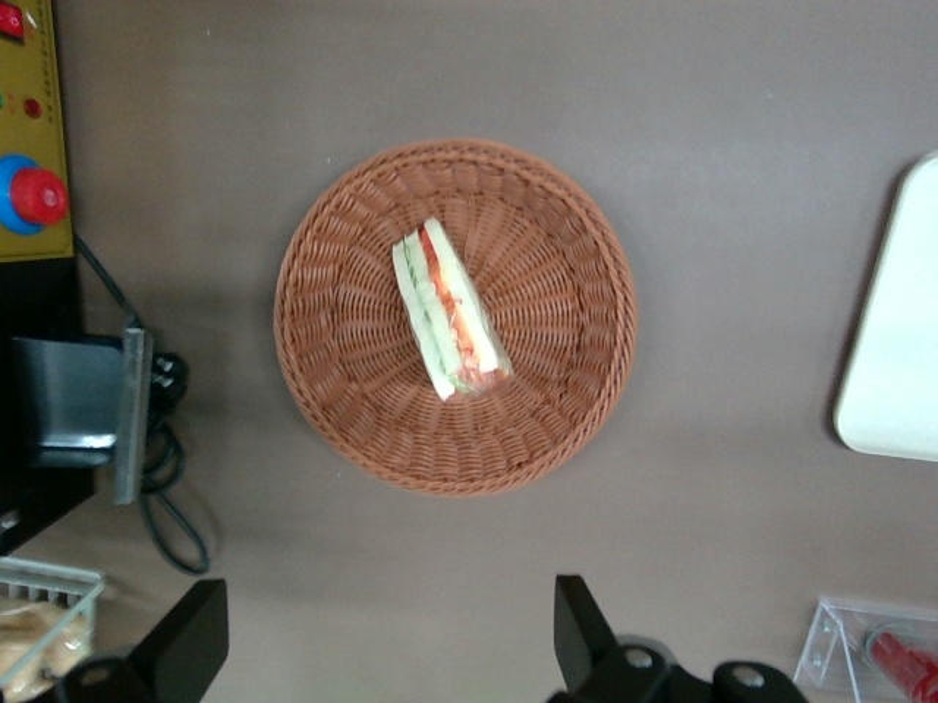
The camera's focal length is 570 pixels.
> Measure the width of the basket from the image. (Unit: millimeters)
My estimate is 291 millimetres.
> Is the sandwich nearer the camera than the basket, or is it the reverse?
The sandwich is closest.
